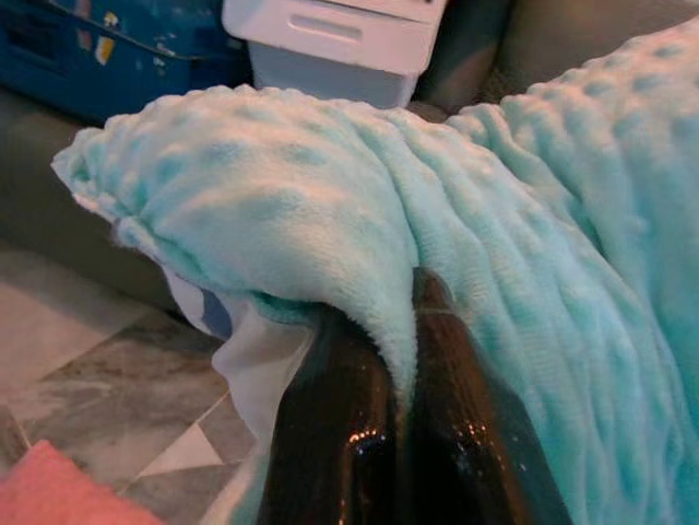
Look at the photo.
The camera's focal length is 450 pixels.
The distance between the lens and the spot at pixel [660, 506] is 10.8 cm.
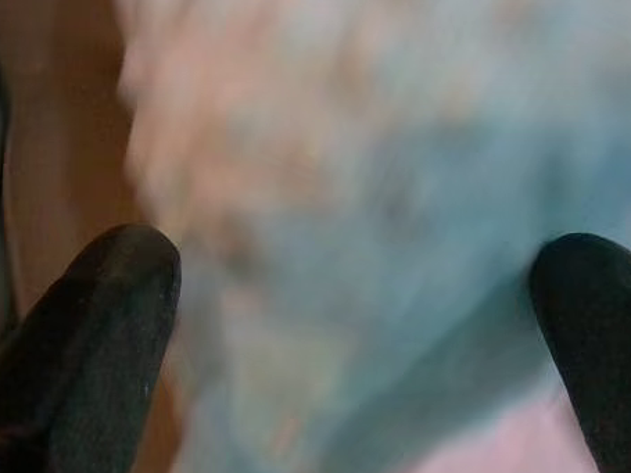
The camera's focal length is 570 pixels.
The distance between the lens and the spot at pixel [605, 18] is 8.5 cm.
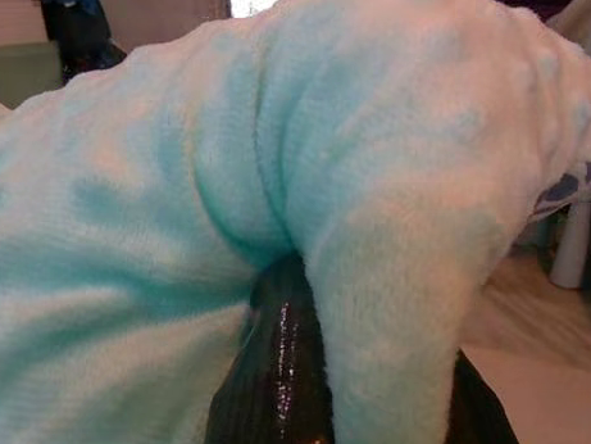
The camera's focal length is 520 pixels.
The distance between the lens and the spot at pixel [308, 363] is 6.5 cm.
